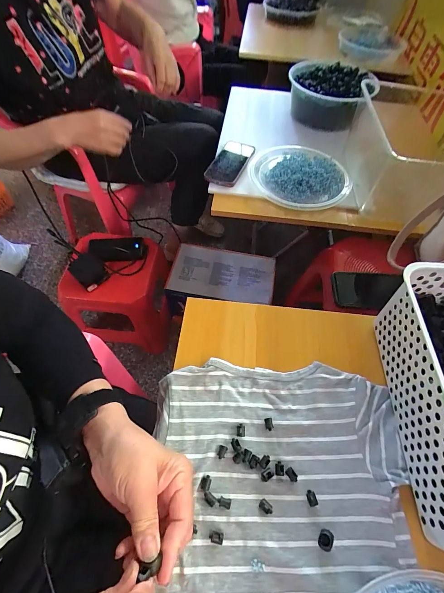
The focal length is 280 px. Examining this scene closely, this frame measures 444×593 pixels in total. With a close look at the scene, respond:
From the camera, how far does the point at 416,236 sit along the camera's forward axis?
0.613m

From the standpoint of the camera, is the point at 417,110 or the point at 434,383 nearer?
the point at 434,383

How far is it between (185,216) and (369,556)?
91.6 centimetres

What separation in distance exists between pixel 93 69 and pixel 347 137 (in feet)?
2.315

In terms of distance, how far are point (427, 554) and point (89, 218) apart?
1.457 meters

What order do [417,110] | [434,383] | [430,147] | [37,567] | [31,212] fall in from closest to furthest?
1. [434,383]
2. [37,567]
3. [430,147]
4. [417,110]
5. [31,212]

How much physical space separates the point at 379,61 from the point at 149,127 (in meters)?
0.899

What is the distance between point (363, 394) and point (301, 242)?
62.8 cm

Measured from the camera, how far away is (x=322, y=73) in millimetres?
795

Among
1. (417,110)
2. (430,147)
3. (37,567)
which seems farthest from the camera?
(417,110)

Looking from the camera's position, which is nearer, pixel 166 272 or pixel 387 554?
pixel 387 554

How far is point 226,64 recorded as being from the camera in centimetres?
118.2

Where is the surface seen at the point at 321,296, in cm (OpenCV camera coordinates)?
(25.8, 0.1, 72.0)

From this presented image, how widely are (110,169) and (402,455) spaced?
94.8 cm

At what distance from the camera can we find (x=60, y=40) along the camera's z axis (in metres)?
0.671

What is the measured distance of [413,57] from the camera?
1.053 metres

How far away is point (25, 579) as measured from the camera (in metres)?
0.311

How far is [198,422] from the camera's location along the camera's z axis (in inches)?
13.30

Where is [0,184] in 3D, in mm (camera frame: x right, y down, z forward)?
(-957, -483, 1221)

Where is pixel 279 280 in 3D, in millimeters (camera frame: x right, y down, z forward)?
(215, -56, 1037)

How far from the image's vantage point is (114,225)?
97.1 centimetres

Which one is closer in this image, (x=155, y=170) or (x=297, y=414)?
(x=297, y=414)

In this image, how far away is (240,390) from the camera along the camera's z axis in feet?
1.191
